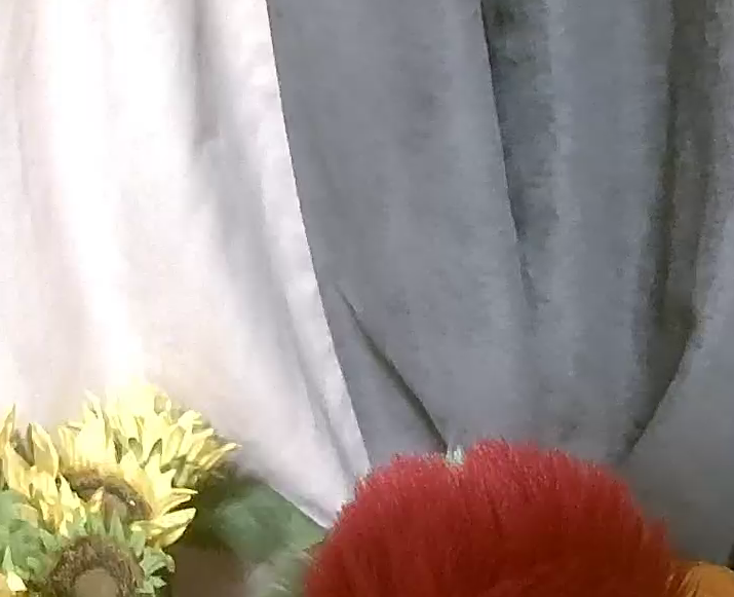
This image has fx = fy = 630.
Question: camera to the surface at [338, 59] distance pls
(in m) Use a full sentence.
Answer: The camera is separated from the surface at [338, 59] by 0.41 m.

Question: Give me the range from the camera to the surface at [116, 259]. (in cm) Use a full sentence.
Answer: The estimated depth of the surface at [116, 259] from the camera is 42 cm.

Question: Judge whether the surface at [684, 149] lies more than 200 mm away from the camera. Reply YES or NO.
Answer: YES

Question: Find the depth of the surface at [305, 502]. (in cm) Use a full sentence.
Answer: The range from the camera to the surface at [305, 502] is 44 cm.

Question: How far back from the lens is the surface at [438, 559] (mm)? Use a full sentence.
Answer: The range from the camera to the surface at [438, 559] is 77 mm.

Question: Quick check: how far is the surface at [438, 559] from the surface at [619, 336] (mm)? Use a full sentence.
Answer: In the real scene, the surface at [438, 559] and the surface at [619, 336] are separated by 394 mm, point to point.

